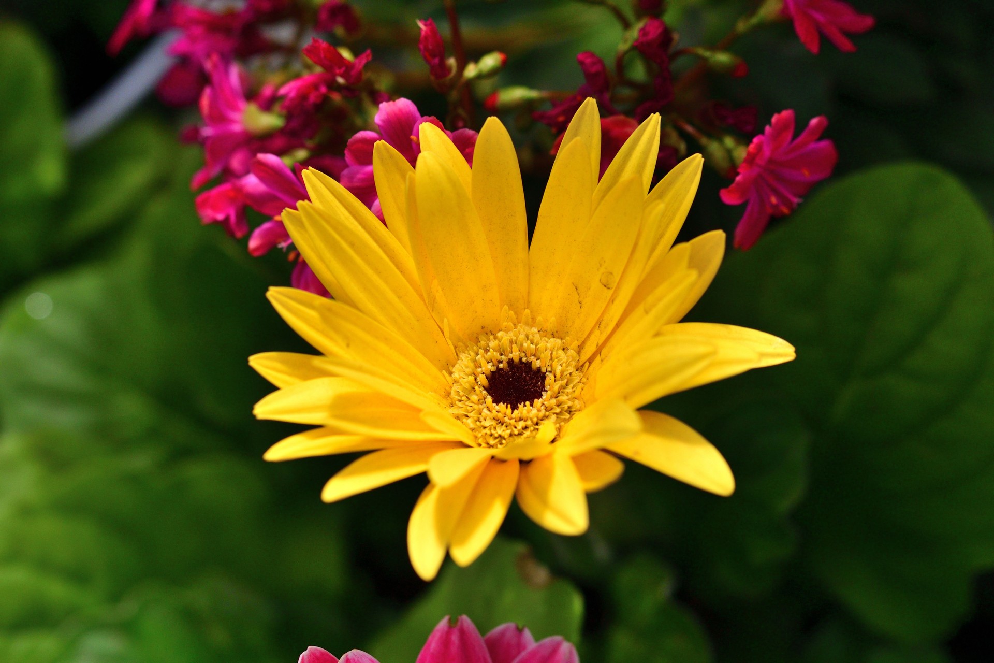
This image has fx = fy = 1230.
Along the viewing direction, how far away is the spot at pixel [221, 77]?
About 21.9 centimetres.
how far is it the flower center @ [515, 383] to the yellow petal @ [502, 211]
It comes to 3.6 centimetres.
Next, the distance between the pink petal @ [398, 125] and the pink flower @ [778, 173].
Roughly 6.2 centimetres in a straight line.
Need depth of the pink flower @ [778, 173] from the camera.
Its depth is about 20.1 centimetres.
